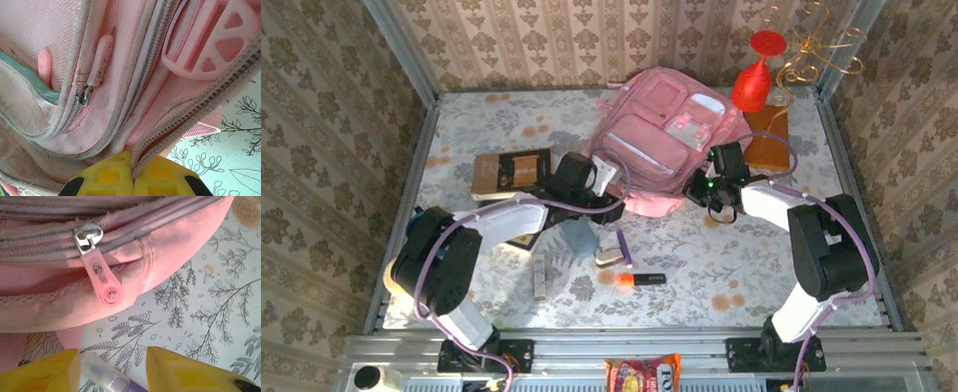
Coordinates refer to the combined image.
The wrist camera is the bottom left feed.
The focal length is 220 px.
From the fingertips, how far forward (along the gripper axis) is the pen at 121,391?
3.6cm or so.
